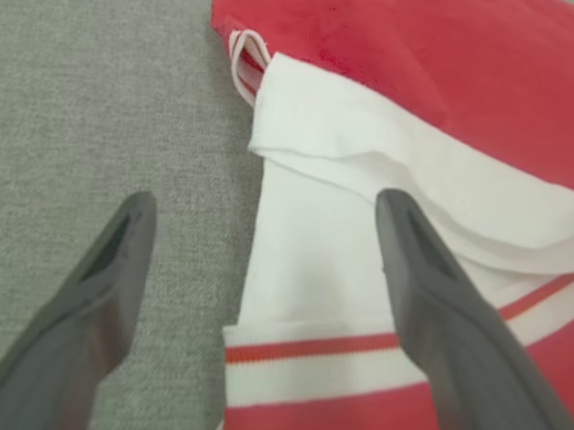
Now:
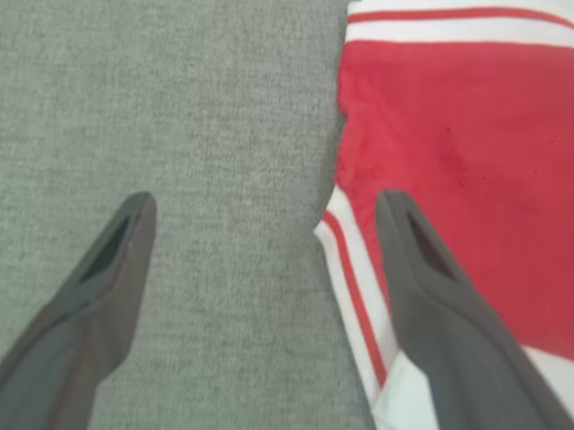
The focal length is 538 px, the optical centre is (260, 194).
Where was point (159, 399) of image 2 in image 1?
out of view
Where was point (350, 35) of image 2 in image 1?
moved
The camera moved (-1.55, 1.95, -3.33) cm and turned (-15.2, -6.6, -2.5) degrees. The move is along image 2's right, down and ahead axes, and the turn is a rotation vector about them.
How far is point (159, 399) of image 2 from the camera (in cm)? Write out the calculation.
Match in image 1: out of view, so can't triangulate
Depth ~ 15.5 cm
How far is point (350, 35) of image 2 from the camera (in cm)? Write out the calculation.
Match in image 1: it moved, so can't triangulate
Depth ~ 19.6 cm
